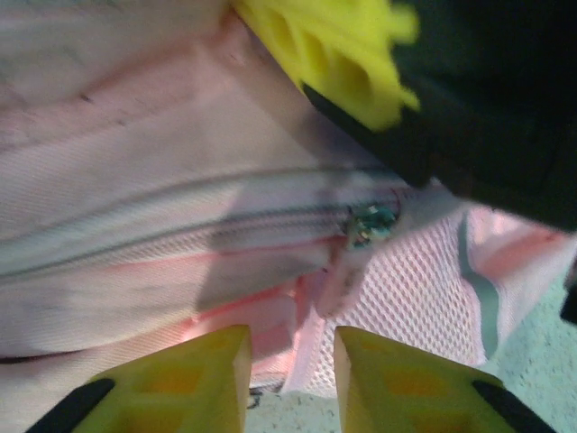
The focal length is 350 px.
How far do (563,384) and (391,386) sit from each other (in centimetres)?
29.8

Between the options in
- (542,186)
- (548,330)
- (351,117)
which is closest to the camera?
(542,186)

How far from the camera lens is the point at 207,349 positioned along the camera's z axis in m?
0.076

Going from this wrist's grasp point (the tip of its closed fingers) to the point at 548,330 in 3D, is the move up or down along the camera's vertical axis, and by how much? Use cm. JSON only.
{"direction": "down", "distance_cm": 6.1}

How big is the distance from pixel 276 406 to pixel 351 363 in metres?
0.166

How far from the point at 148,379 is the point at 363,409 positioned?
0.131 ft

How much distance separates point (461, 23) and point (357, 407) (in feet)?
0.212

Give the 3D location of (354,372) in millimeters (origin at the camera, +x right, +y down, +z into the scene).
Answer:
(13, 30, 68)

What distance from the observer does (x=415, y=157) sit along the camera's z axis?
0.164 ft

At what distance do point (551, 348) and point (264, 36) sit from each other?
13.20 inches

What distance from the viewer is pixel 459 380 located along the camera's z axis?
0.063 meters

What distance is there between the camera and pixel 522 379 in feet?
0.869

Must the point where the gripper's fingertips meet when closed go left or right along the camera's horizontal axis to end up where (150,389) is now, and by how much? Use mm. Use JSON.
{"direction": "left", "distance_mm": 27}

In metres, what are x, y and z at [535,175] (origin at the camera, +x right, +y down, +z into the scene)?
(0.025, -0.004, 0.035)

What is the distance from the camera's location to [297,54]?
0.067m

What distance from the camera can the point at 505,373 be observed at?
26.3 cm

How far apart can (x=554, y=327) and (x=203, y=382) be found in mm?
336

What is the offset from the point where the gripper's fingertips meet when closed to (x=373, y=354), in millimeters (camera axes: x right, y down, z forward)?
(17, -5, -20)

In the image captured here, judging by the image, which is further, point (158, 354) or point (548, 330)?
point (548, 330)

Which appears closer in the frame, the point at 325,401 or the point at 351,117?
the point at 351,117

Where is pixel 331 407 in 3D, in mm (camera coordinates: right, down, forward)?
(27, 121, 221)

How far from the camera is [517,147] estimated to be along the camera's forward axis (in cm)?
3.5

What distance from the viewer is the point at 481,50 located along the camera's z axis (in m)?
0.034

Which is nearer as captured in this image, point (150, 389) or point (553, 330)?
point (150, 389)

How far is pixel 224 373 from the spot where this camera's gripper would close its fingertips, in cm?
3.1

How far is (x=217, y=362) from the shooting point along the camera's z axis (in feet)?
0.230

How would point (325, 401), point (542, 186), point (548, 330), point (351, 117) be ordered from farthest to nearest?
point (548, 330) → point (325, 401) → point (351, 117) → point (542, 186)
